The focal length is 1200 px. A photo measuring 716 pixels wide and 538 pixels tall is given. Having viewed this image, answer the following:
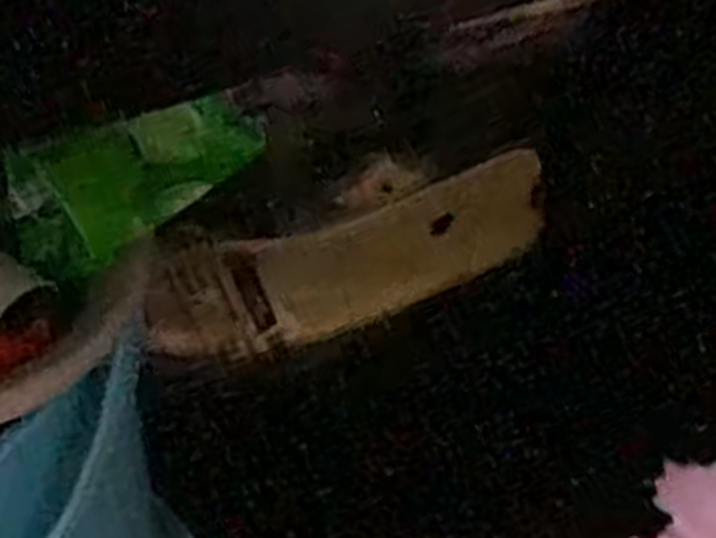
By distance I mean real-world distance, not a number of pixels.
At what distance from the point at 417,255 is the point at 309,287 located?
74mm

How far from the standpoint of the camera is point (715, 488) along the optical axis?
2.181 ft

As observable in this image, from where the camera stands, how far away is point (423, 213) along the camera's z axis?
755 mm

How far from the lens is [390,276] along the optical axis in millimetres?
769

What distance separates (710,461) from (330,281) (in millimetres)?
247

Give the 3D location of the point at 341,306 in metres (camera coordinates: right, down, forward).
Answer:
(-0.010, 0.024, 0.762)

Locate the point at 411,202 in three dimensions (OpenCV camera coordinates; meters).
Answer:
(0.033, -0.041, 0.740)

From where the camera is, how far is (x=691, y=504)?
661 millimetres

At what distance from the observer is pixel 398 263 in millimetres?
765

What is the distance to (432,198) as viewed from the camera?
746 mm

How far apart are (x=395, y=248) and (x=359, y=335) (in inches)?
2.49

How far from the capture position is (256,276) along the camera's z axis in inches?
28.29

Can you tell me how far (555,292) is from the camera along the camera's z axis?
726mm

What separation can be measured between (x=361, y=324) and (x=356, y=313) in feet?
0.04

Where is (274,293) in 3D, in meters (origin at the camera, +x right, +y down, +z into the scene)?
(-0.051, 0.015, 0.731)

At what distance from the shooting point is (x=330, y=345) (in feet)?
2.51
